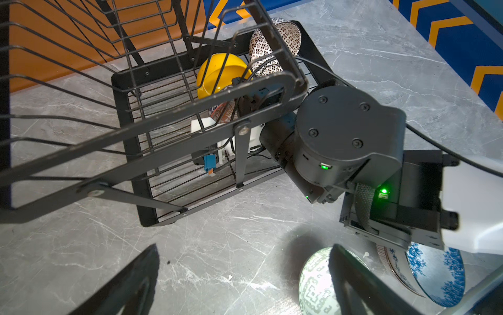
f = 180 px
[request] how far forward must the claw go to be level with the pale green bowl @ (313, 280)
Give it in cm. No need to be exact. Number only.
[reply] 12
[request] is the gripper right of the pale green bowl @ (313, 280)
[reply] nope
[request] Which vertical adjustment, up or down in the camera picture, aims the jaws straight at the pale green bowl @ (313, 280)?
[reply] down
